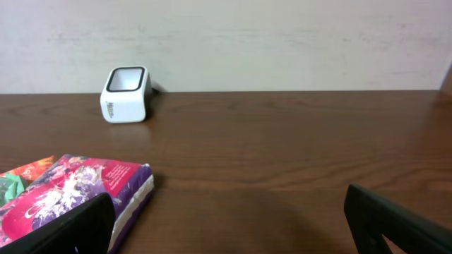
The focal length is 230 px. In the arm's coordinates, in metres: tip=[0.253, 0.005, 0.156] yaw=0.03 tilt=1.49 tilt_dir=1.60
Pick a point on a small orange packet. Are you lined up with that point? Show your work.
Small orange packet: at (30, 171)
Where the gripper would land if it went straight down: below the image
Gap right in the image ≈ -0.270 m
Gap up in the image ≈ 0.173 m
Image right, in the arm's axes = (cos(yaw), sin(yaw)) = (cos(0.03), sin(0.03)) = (1.000, 0.030)
Image up, in the arm's axes = (-sin(yaw), cos(yaw)) = (-0.030, 1.000)
Move = gap right × image right + gap up × image up = -0.270 × (1.000, 0.030) + 0.173 × (-0.030, 1.000) = (-0.275, 0.165) m
Goal = tip + move = (0.253, 0.005) + (-0.275, 0.165) = (-0.022, 0.170) m
Distance to move = √((-0.275)² + 0.165²) = 0.321 m
Lined up (within 0.02 m)? 0.321 ≥ 0.02, so no
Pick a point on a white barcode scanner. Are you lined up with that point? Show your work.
White barcode scanner: at (128, 89)
Where the gripper would land if it went straight down: below the image
Gap right in the image ≈ -0.204 m
Gap up in the image ≈ 0.382 m
Image right, in the arm's axes = (cos(yaw), sin(yaw)) = (cos(0.03), sin(0.03)) = (1.000, 0.030)
Image up, in the arm's axes = (-sin(yaw), cos(yaw)) = (-0.030, 1.000)
Move = gap right × image right + gap up × image up = -0.204 × (1.000, 0.030) + 0.382 × (-0.030, 1.000) = (-0.215, 0.376) m
Goal = tip + move = (0.253, 0.005) + (-0.215, 0.376) = (0.038, 0.381) m
Distance to move = √((-0.215)² + 0.376²) = 0.433 m
Lined up (within 0.02 m)? 0.433 ≥ 0.02, so no
